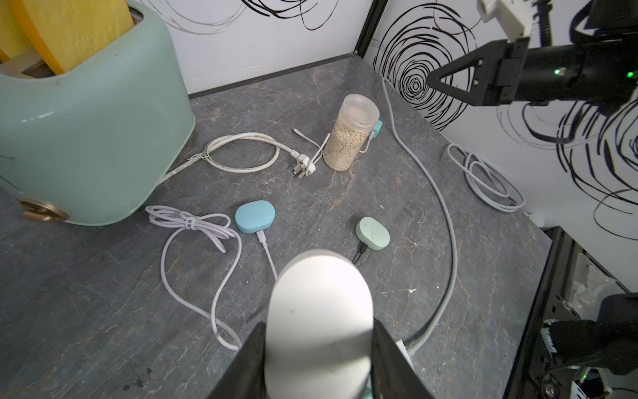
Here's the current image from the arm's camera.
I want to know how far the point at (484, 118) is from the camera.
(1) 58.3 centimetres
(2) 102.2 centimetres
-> 1
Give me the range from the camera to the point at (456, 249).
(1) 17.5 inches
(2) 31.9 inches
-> 1
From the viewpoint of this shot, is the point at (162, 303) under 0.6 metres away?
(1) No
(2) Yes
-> 2
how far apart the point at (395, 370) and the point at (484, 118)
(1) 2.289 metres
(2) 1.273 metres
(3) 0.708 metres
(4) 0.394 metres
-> 3
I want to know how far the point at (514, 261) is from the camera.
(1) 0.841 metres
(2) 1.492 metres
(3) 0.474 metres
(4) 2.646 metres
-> 3
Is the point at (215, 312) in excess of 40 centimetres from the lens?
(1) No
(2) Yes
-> 1
